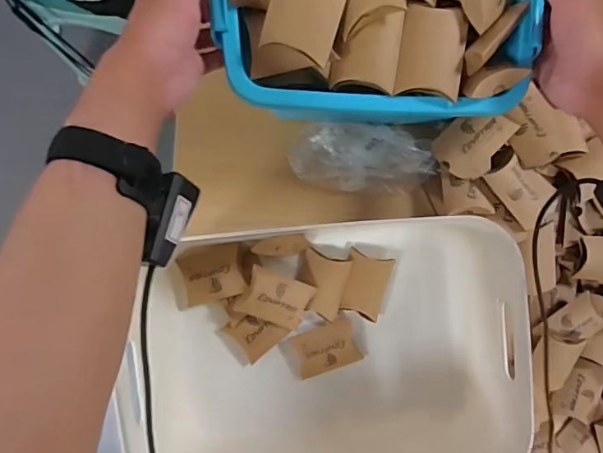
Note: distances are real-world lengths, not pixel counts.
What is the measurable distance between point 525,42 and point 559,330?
332 mm

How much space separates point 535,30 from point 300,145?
0.27 meters

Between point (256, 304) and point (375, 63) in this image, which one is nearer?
point (375, 63)

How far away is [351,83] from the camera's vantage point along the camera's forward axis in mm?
415

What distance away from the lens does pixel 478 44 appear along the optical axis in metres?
0.39

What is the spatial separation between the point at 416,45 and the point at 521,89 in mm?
102

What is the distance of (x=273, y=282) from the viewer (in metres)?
0.52

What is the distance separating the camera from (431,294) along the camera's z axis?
0.56 meters

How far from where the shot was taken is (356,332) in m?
0.55

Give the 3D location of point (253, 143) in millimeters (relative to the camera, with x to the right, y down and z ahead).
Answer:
(-51, -91, 550)

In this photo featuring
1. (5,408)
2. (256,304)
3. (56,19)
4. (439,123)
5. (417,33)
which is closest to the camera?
(5,408)

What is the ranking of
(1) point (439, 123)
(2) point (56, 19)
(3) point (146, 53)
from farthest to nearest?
(2) point (56, 19), (1) point (439, 123), (3) point (146, 53)

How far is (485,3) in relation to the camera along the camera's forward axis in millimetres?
383

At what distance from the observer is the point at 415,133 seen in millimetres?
579

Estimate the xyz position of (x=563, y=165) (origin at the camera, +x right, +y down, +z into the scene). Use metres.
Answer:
(0.301, -0.070, 0.515)

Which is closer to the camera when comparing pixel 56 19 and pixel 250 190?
pixel 250 190

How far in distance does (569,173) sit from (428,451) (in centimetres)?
35.4

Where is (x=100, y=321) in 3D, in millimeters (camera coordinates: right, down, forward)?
(-111, 54, 274)

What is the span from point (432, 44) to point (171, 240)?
0.27 meters

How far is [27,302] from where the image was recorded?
24.5cm

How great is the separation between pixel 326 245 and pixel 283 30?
252 millimetres

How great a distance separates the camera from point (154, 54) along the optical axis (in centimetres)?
34.6
